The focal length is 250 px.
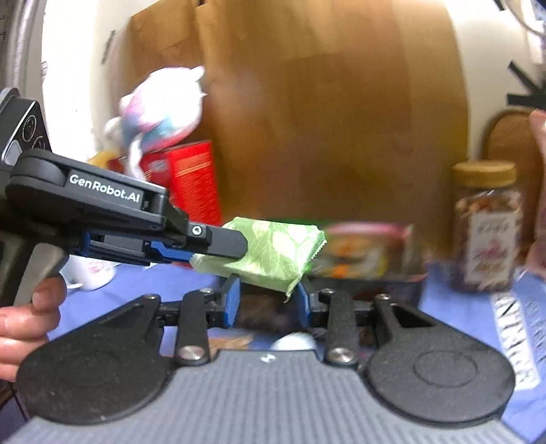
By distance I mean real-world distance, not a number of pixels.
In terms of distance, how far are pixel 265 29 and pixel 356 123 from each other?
0.204 metres

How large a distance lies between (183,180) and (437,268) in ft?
1.304

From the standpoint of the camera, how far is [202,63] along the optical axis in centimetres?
38.7

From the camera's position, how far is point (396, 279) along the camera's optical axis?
175 millimetres

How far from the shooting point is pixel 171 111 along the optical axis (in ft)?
1.088

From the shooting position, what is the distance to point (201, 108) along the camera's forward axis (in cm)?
42.5

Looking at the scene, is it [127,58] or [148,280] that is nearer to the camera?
[148,280]

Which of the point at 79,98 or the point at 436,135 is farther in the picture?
the point at 79,98

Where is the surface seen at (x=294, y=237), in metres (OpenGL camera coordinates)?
(0.019, -0.012, -0.165)

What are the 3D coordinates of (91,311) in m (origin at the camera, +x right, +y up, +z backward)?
(-0.259, -0.138, -0.293)

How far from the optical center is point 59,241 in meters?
0.104

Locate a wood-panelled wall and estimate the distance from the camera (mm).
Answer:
(324, 113), 337 mm

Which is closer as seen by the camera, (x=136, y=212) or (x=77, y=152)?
(x=136, y=212)

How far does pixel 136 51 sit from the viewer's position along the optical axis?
0.430 metres

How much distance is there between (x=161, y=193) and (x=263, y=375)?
0.083 metres

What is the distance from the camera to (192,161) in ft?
1.257

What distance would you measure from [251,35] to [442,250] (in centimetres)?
45.2

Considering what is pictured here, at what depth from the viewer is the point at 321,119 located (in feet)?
1.125
